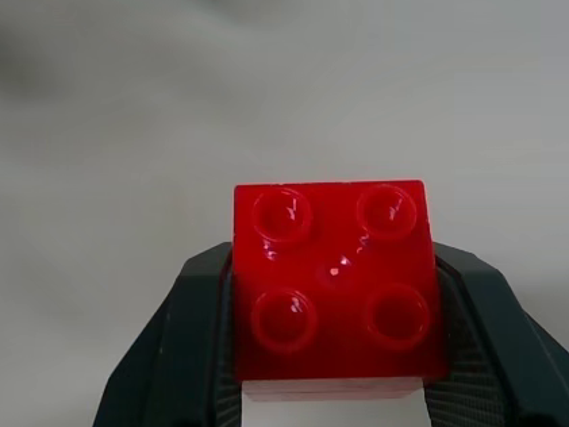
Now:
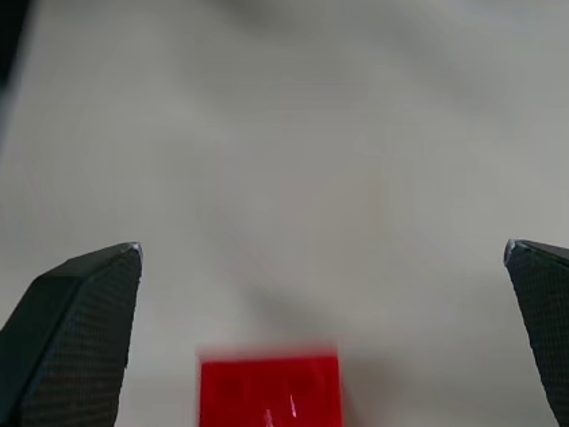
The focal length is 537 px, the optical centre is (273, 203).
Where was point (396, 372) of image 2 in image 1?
hidden
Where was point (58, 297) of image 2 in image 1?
on the gripper
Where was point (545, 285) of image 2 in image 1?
on the gripper
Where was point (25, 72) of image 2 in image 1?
out of view
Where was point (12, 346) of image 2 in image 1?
on the gripper
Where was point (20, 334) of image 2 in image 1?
on the gripper
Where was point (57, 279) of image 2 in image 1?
on the gripper
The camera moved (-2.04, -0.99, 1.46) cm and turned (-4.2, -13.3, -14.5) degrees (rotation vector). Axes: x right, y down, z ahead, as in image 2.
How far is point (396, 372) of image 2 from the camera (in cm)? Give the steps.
Same point in image 1: hidden, so can't triangulate
Estimated depth ≈ 11.7 cm
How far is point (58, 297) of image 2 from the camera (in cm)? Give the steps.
Same point in image 1: it moves with the camera, so can't triangulate
Estimated depth ≈ 7.2 cm
